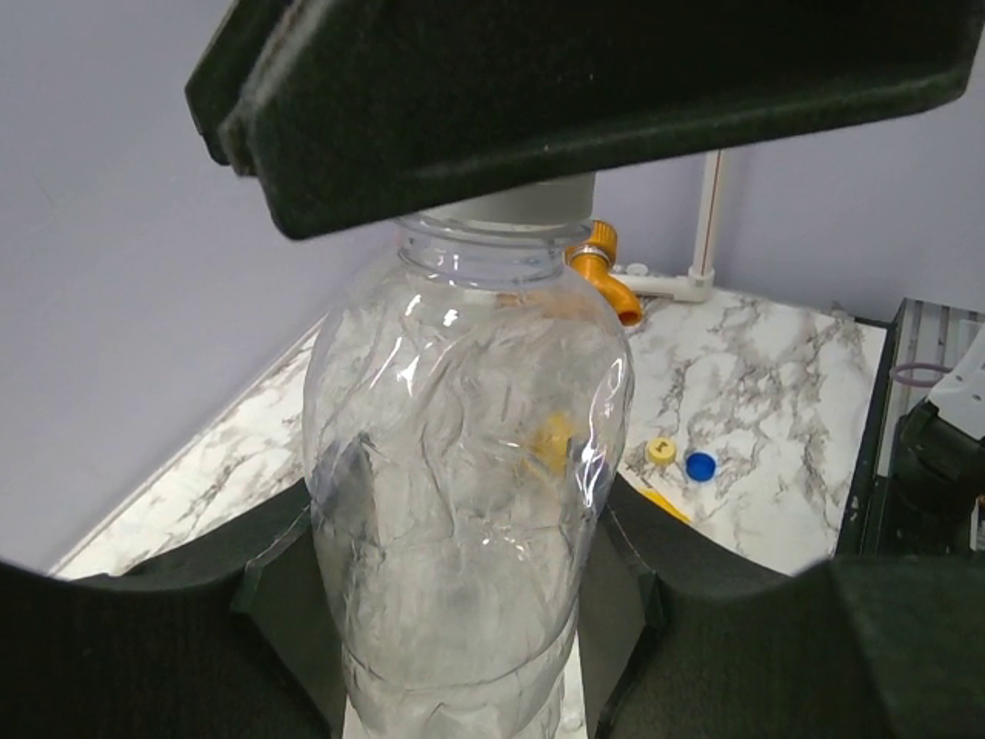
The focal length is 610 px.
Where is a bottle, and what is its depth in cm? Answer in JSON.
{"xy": [470, 377], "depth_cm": 8.9}
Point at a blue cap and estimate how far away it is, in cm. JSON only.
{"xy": [699, 465], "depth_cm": 64.4}
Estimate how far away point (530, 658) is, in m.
0.104
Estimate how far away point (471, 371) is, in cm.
8.9
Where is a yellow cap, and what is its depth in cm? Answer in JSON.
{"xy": [662, 450], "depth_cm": 66.5}
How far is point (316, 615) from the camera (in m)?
0.093
